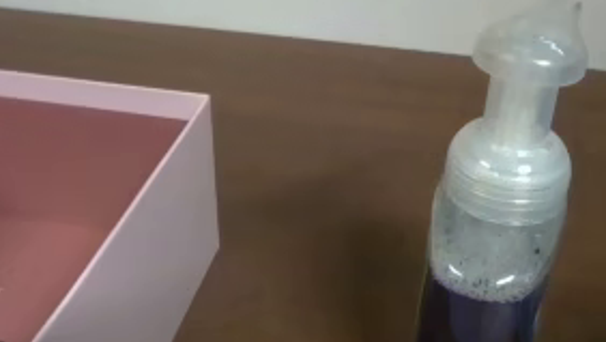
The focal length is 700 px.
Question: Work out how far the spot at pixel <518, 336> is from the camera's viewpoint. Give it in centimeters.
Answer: 23.4

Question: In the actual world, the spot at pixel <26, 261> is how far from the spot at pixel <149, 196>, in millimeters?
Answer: 137

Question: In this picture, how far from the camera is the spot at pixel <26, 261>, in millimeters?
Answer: 377

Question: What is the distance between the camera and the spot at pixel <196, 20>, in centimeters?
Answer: 65.2

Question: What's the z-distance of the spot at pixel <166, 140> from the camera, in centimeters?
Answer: 34.9

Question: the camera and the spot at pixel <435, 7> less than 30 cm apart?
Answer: no

